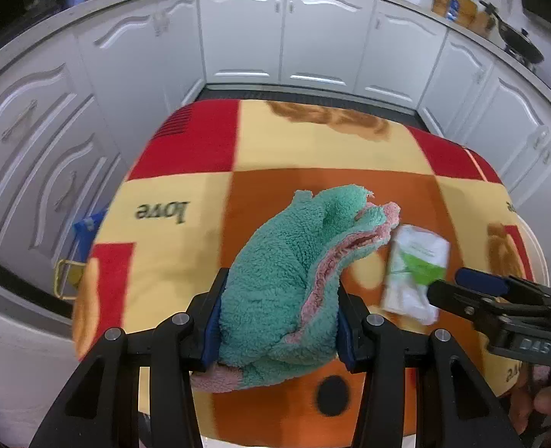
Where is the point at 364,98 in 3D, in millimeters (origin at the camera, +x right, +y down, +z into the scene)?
(564, -790, 1264)

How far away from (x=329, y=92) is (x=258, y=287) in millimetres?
1478

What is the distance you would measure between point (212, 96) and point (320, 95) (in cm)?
66.2

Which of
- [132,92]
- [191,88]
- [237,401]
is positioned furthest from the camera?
[191,88]

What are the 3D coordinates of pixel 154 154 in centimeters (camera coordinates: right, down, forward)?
(-15.1, -8.5, 25.8)

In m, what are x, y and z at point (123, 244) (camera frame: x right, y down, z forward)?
(-0.146, 0.020, 0.194)

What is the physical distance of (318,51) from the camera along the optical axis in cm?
104.1

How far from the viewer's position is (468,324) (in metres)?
0.161

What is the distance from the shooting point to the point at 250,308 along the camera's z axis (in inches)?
3.38

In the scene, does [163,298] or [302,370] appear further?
[163,298]

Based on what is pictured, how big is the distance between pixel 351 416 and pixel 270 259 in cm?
14.4

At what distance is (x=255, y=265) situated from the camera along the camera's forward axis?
0.315ft

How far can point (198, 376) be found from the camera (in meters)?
0.077

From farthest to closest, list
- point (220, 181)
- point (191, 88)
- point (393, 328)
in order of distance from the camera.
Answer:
point (191, 88) > point (220, 181) > point (393, 328)

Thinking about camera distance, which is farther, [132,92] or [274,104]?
[132,92]

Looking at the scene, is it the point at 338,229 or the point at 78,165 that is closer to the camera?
the point at 338,229

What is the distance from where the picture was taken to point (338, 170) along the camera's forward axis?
251mm

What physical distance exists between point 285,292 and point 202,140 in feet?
0.795

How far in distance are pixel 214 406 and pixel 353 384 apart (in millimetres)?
104

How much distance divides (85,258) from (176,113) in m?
0.426

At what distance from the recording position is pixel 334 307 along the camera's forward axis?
3.29 inches

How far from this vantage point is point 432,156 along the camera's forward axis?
11.10 inches

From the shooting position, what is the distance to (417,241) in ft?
0.590
